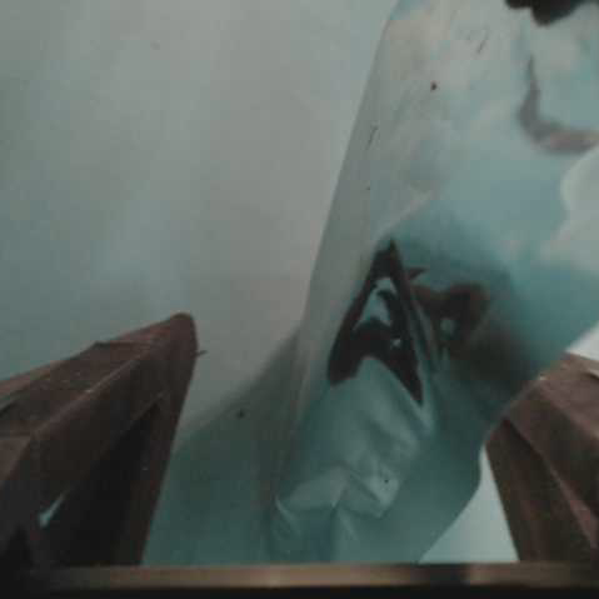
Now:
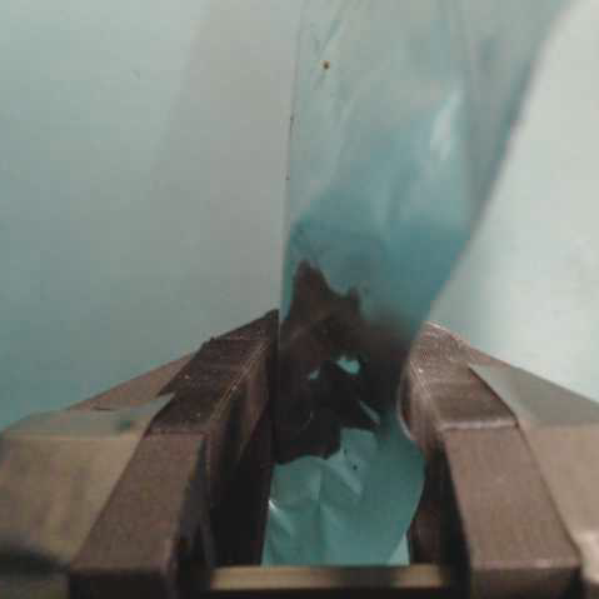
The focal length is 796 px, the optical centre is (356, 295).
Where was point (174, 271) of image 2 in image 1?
[221, 274]
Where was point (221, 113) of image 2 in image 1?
[274, 128]
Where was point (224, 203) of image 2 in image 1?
[272, 214]
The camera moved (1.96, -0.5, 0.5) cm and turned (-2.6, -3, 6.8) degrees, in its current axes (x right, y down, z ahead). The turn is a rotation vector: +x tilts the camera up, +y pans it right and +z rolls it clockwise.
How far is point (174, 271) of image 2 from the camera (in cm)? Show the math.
In image 1: (221, 274)
Lens distortion: small
Corrected for the turn = (221, 274) rotated by (2.6, 3, -6.8) degrees = (260, 252)
Shift in x = 260 - 174 = 86 px
Pixels from centre = 260 - 356 = -96 px
Depth = (focal length * move right - pixels from centre * move ahead) / shift = (796 * 1.96 - (-96) * 0.5) / 86 = (1560.16 - (-48)) / 86 = 1608.16 / 86 = 18.7 cm
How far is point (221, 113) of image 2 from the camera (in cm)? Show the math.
In image 1: (274, 128)
Lens distortion: small
Corrected for the turn = (274, 128) rotated by (2.6, 3, -6.8) degrees = (294, 99)
Shift in x = 294 - 221 = 73 px
Pixels from centre = 294 - 356 = -62 px
Depth = (focal length * move right - pixels from centre * move ahead) / shift = (796 * 1.96 - (-62) * 0.5) / 73 = (1560.16 - (-31)) / 73 = 1591.16 / 73 = 21.8 cm
